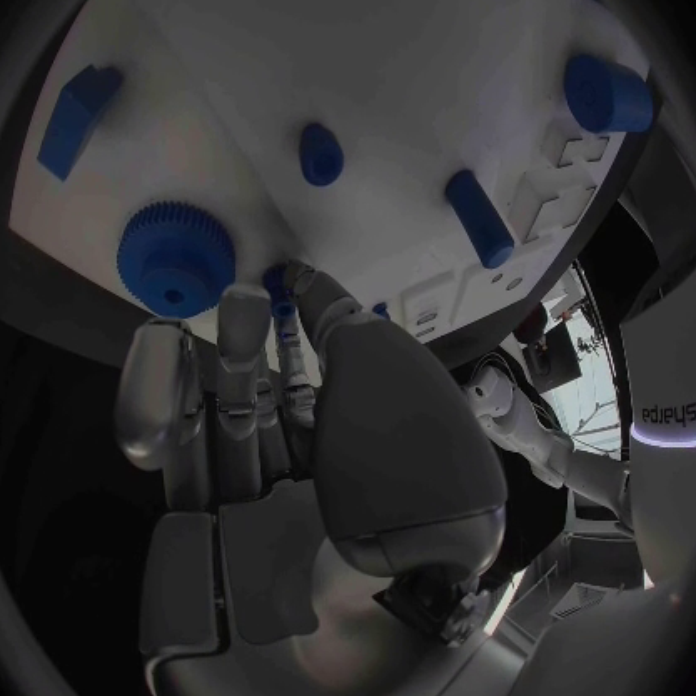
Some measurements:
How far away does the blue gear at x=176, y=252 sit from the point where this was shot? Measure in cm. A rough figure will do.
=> 7 centimetres.
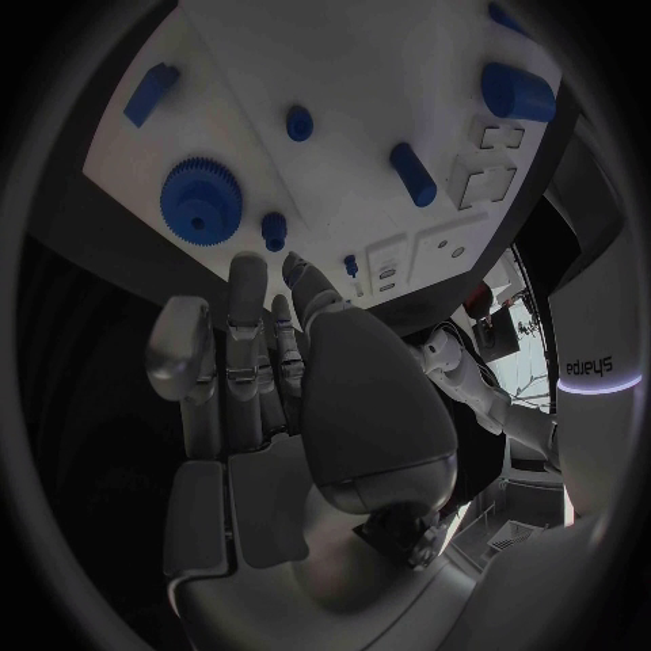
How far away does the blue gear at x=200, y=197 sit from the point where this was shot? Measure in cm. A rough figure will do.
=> 9 centimetres.
